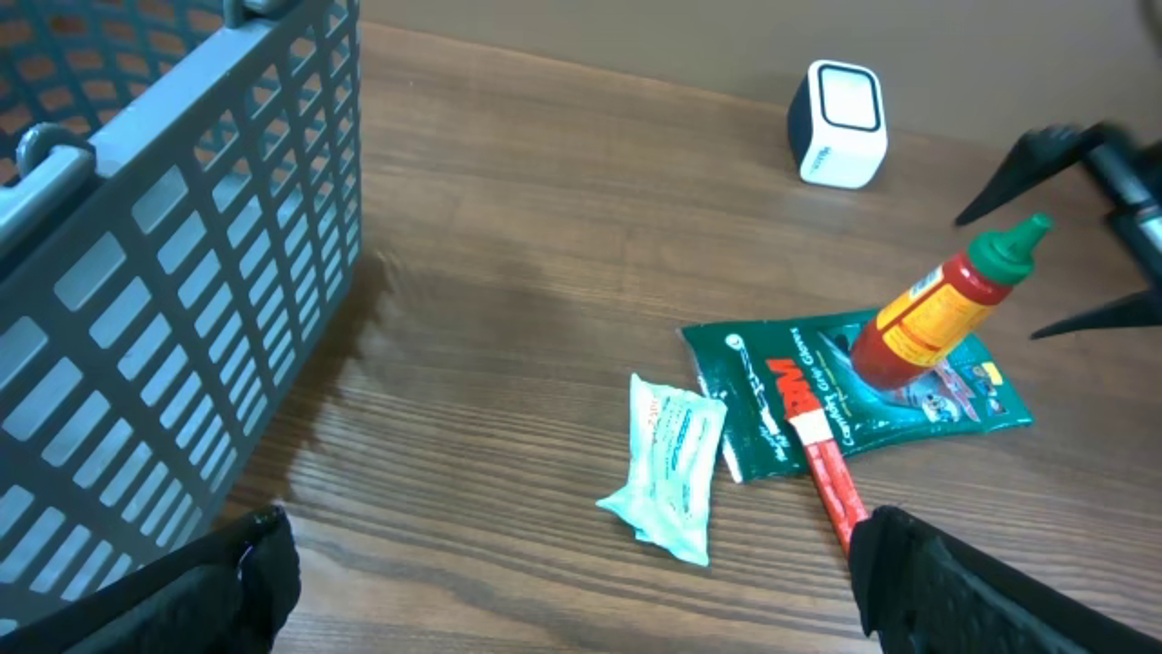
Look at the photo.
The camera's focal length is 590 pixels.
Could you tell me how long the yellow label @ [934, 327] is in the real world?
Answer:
0.067m
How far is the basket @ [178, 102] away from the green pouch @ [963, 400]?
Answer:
0.574m
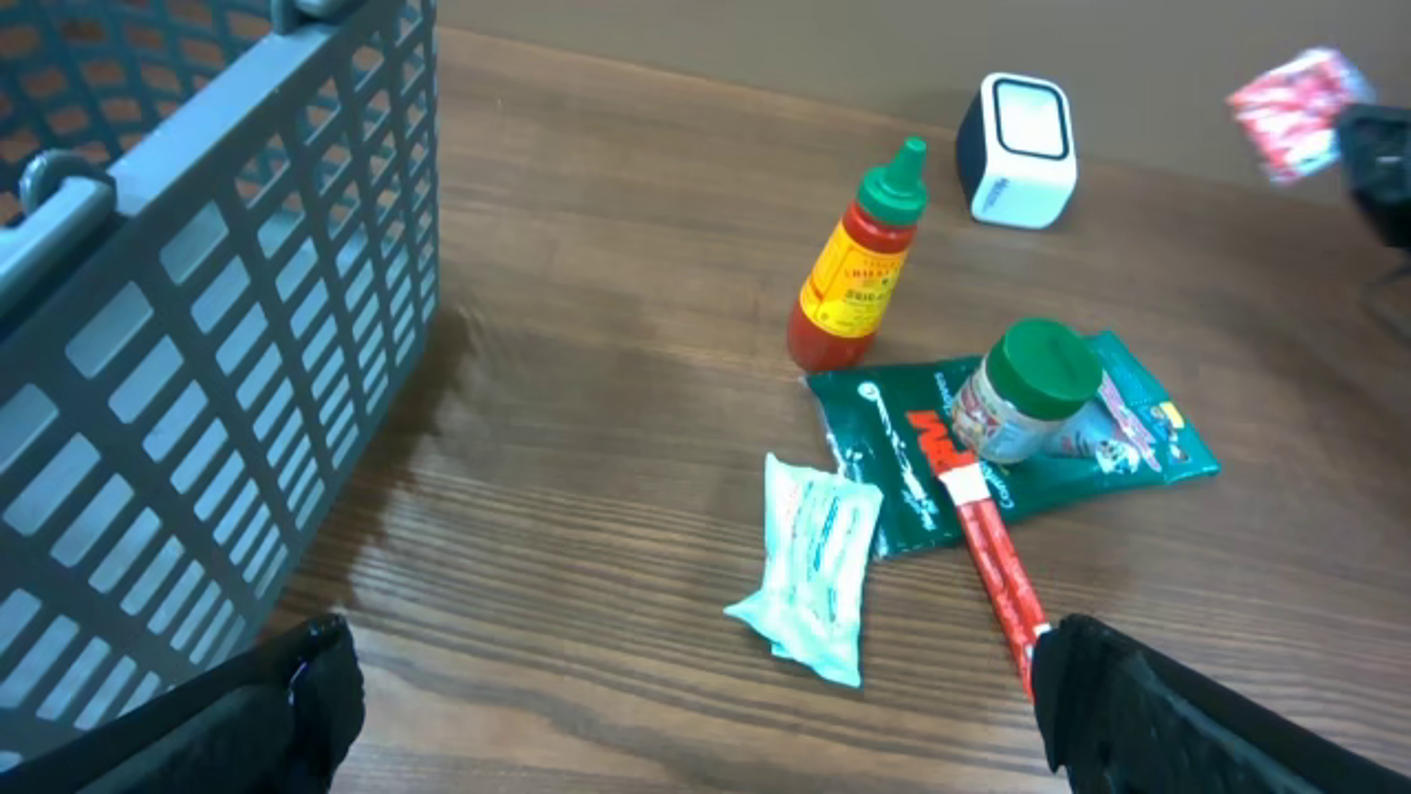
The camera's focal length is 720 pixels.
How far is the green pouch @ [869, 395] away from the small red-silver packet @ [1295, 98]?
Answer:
0.339m
